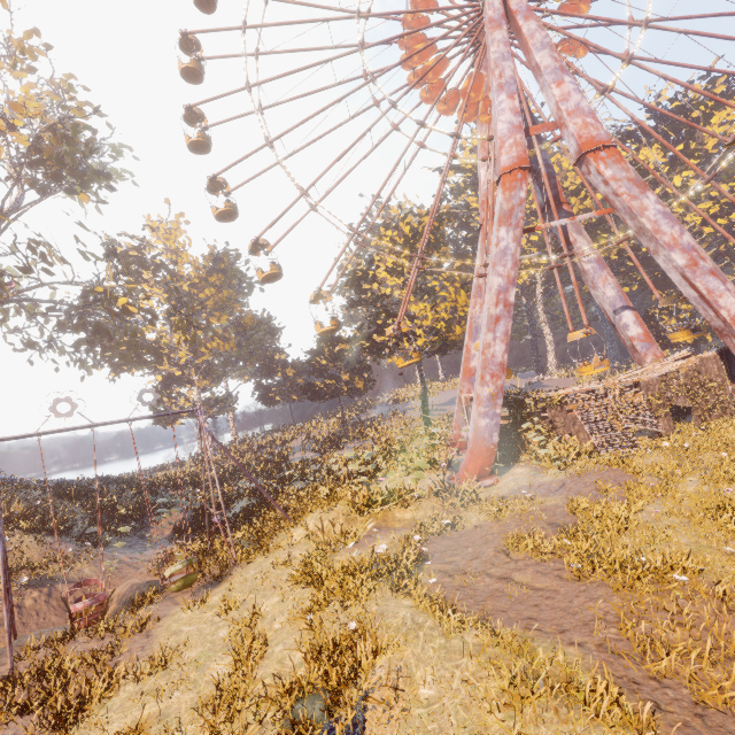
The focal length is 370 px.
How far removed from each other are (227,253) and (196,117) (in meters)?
22.5

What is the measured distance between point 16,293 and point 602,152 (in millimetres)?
35126

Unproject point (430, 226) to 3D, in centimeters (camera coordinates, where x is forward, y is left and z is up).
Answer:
(2452, -418, 938)

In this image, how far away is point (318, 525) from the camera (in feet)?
50.7

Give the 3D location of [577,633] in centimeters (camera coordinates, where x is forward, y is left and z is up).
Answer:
(687, -392, -497)

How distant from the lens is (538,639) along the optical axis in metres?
6.77

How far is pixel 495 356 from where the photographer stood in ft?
59.6

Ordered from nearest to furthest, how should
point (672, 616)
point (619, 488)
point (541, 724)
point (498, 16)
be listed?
point (541, 724), point (672, 616), point (619, 488), point (498, 16)

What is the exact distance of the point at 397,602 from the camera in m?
8.27

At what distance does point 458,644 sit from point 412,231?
30284 millimetres

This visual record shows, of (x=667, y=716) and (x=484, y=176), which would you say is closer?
(x=667, y=716)

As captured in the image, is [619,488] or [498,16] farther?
[498,16]

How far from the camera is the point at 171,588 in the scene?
481 inches

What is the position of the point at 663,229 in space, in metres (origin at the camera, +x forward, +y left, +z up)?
(18.00, -14.48, 6.78)

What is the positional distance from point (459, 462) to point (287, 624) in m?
13.6

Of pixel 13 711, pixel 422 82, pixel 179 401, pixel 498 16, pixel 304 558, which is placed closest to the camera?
pixel 13 711

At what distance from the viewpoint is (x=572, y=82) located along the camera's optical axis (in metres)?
20.0

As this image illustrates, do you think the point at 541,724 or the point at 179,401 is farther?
the point at 179,401

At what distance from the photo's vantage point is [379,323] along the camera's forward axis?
108 ft

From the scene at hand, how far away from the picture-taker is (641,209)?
1834cm

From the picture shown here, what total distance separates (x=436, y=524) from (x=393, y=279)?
25542mm

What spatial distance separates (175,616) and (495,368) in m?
15.8

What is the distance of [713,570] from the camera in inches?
310
